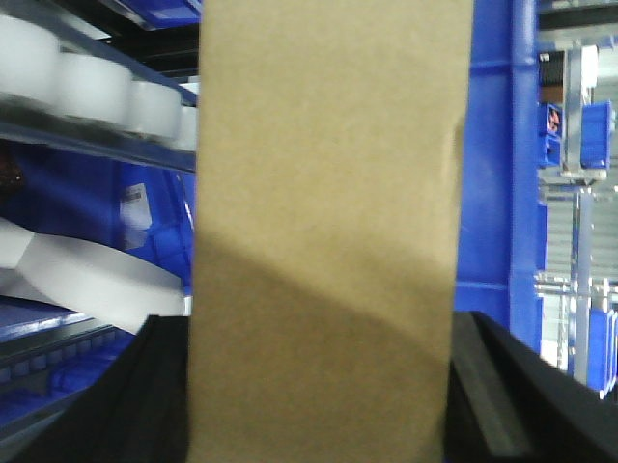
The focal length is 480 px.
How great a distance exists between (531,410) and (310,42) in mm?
70

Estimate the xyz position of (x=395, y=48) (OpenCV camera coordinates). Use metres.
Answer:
(0.015, -0.029, 0.084)

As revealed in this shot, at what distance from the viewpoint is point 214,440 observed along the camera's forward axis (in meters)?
0.088

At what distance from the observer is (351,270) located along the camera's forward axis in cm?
8.5

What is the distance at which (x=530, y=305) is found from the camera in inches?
11.37

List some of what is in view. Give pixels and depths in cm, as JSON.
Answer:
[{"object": "plain tan corrugated cardboard box", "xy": [323, 232], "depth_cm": 8.5}]

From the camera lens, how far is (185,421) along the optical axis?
8.5 cm

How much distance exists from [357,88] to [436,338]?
4.6 centimetres

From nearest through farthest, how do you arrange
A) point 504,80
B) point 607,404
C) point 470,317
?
1. point 607,404
2. point 470,317
3. point 504,80

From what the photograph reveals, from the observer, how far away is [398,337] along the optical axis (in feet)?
0.280

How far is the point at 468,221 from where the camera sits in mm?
316

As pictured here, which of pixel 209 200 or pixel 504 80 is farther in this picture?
pixel 504 80

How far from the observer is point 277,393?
87mm

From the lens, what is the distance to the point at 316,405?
0.283 ft

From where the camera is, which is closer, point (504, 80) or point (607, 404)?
point (607, 404)

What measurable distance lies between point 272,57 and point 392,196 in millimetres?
32

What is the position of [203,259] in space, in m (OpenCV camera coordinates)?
(-0.019, 0.008, 0.086)
